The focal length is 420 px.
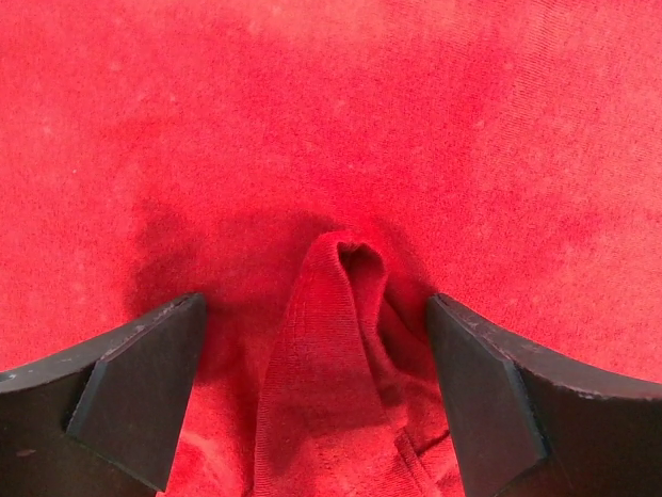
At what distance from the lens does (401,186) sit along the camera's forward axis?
0.430 ft

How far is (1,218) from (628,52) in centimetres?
19.6

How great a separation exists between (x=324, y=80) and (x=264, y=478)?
12.5 cm

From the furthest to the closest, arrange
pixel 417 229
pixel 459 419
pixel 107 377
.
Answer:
pixel 417 229
pixel 459 419
pixel 107 377

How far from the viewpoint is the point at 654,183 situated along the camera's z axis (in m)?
0.130

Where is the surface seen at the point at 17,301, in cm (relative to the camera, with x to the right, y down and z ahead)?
(-10.5, 1.8, 13.8)

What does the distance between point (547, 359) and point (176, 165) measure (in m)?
0.113

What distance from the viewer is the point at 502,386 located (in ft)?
0.278

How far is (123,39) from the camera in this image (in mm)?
120

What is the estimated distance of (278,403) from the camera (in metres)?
0.128

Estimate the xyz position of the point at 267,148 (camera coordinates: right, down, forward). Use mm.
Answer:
(-20, -30, 128)

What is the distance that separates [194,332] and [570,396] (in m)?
0.113

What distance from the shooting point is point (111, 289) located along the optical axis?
0.138m

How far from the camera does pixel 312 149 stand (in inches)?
5.05

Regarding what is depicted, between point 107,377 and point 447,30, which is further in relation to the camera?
point 447,30

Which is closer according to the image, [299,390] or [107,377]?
[107,377]

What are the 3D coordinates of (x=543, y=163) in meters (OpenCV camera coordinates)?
(0.066, -0.026, 0.130)

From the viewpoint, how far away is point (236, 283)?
5.48 inches

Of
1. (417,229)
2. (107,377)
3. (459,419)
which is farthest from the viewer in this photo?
(417,229)

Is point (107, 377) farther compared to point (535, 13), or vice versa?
point (535, 13)

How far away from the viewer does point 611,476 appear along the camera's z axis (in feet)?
0.185

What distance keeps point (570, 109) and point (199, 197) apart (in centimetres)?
11.6

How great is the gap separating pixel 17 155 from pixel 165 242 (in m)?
0.050
